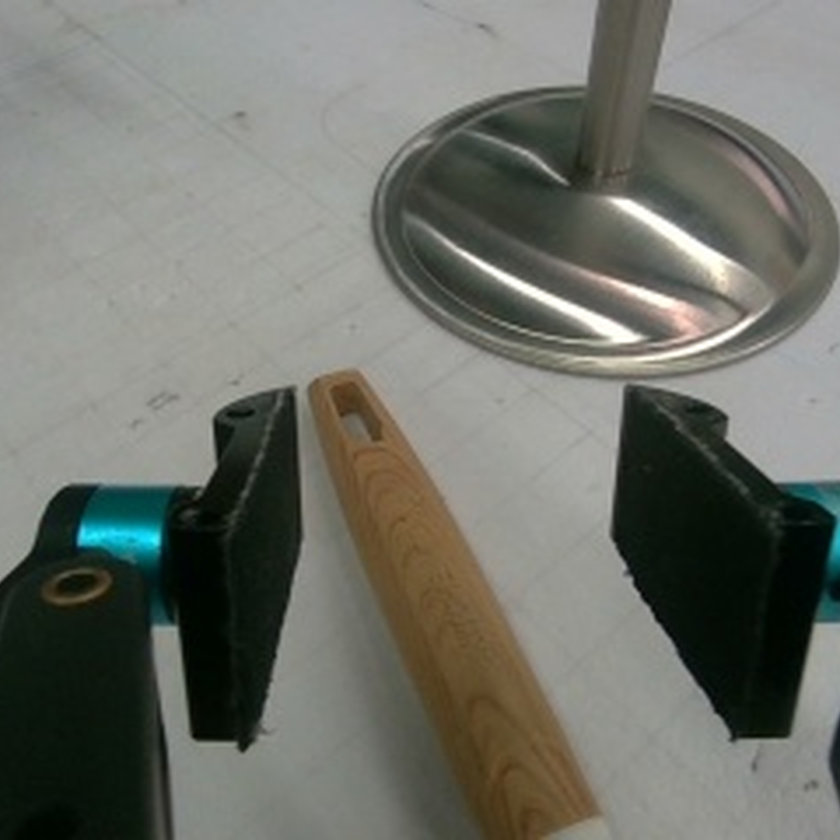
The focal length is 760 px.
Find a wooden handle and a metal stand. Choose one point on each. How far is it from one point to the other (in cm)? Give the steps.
Wooden handle: pixel (502, 736), depth ≈ 13.0 cm
Metal stand: pixel (610, 232), depth ≈ 22.8 cm
Difference in the image plane ≈ 12.0 cm
Depth difference = 22.8 − 13.0 = 9.8 cm
Straight-line distance = √(difference in the image plane² + depth difference²) = √(12.0² + 9.8²) = 15.5 cm
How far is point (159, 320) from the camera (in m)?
0.23
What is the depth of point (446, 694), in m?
0.14
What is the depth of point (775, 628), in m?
0.07
